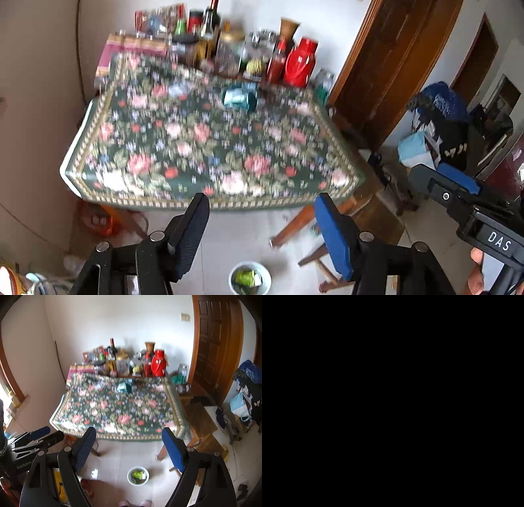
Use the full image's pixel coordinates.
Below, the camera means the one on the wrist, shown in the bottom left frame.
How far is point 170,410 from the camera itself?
17.83 inches

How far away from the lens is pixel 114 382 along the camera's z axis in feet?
2.247

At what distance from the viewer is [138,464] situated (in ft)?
2.962

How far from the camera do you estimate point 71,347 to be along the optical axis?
857mm

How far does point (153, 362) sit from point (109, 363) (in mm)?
338

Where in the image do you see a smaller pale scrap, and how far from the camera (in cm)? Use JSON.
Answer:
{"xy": [98, 387], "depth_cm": 67.2}

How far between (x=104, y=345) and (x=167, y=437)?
1009mm

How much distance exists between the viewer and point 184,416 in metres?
0.412

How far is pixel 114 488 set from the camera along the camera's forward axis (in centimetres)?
72.6

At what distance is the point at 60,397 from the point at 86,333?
0.800m

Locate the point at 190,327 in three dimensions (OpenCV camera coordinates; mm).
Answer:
(591, -713, 611)

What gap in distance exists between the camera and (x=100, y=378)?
0.679 meters

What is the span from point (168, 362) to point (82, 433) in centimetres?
98.0

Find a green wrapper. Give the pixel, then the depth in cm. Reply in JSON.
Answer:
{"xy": [137, 474], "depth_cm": 74.1}

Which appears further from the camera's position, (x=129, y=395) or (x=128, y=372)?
(x=128, y=372)

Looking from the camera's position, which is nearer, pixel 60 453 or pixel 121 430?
pixel 60 453

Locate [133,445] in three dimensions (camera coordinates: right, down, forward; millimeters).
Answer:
(63, 476, 1070)

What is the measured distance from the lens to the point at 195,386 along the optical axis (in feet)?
5.585
